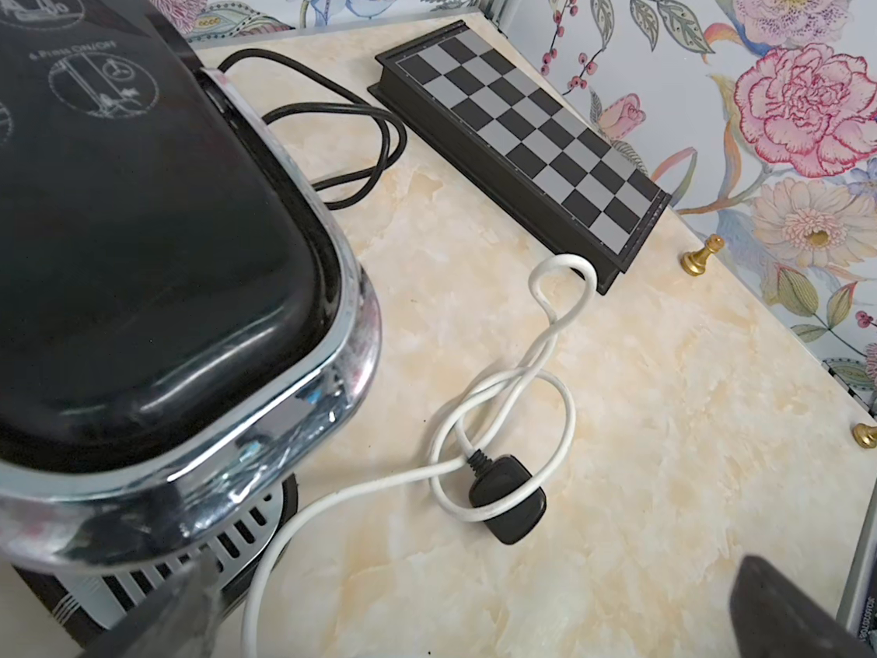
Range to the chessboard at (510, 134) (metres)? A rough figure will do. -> 0.54 metres
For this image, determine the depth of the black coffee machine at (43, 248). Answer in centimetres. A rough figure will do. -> 10 centimetres
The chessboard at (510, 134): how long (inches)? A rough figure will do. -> 12 inches
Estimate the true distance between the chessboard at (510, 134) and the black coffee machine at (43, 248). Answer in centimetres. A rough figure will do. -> 47 centimetres
